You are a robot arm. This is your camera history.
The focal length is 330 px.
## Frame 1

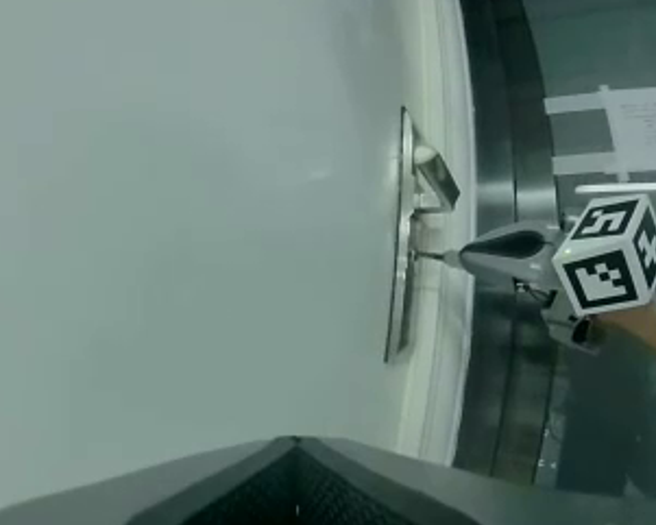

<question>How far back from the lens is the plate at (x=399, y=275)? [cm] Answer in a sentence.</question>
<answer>It's roughly 39.7 cm from the lens.</answer>
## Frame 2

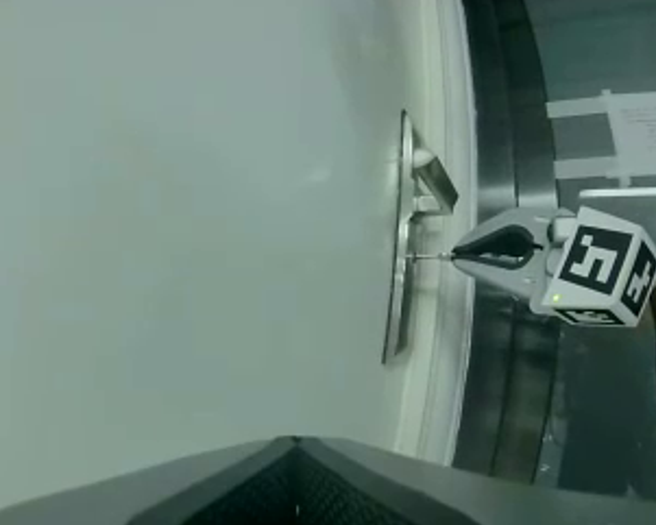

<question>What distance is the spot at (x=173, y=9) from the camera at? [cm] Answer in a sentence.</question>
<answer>I'd say 15.7 cm.</answer>
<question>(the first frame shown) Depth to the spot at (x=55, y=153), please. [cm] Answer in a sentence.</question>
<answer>I'd estimate 11.0 cm.</answer>
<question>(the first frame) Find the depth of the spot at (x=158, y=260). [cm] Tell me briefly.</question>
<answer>15.3 cm from the camera.</answer>
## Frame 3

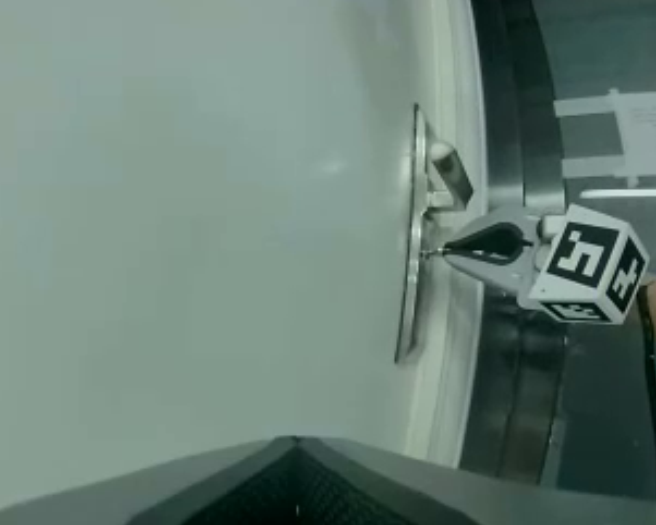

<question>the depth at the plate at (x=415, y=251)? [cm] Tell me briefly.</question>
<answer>39.4 cm, roughly.</answer>
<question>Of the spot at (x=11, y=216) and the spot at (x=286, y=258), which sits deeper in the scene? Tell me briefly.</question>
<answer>the spot at (x=286, y=258)</answer>
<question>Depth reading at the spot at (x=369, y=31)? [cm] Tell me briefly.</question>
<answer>Roughly 31.7 cm.</answer>
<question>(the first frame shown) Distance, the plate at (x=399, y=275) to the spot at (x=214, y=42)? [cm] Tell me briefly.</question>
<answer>31.0 cm</answer>
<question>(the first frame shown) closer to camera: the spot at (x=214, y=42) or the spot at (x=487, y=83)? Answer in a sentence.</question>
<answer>It's the spot at (x=214, y=42).</answer>
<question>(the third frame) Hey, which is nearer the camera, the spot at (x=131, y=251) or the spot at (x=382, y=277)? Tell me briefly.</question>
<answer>The spot at (x=131, y=251), I think.</answer>
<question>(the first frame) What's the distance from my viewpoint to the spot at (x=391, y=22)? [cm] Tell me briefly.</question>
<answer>Estimated at 41.5 cm.</answer>
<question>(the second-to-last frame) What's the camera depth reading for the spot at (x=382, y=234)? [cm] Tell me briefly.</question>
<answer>Close to 37.5 cm.</answer>
